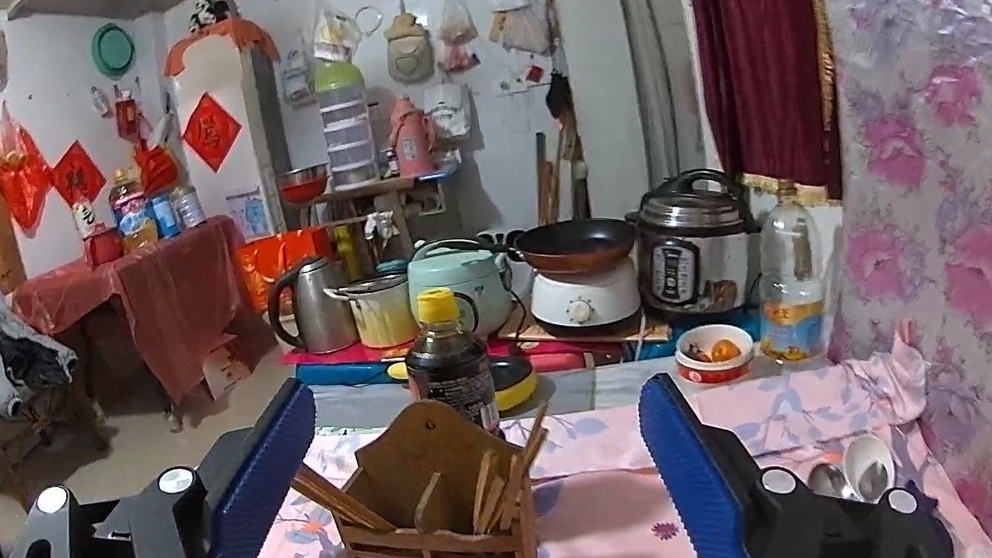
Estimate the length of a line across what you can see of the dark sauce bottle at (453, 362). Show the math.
True span ≈ 7.0 cm
Opposite edges: (407, 372), (488, 356)
Apparent span = √((488 - 407)² + (372 - 356)²) = 83 px
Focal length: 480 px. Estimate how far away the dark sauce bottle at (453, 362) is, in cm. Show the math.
Distance from the camera = focal length × true span / apparent span = 480 × 7.0 / 83 = 40.5 cm
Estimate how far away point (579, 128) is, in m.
2.18
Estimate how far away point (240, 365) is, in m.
2.05
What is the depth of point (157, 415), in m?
1.77
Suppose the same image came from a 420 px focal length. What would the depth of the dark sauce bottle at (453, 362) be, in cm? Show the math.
Distance from the camera = focal length × true span / apparent span = 420 × 7.0 / 83 = 35.4 cm
